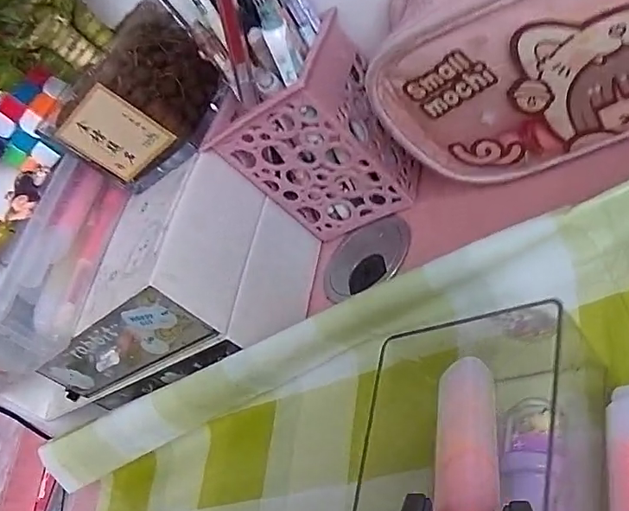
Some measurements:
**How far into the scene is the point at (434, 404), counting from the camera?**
Somewhere near 10 in.

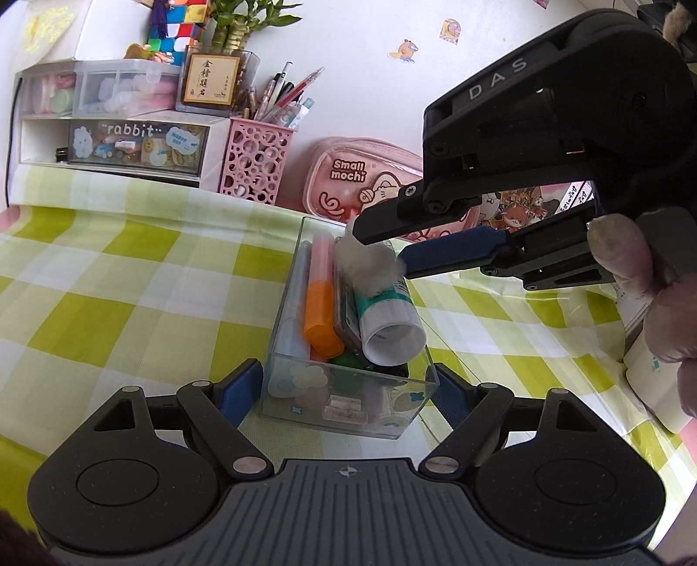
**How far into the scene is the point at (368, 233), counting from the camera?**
Somewhere near 5 in.

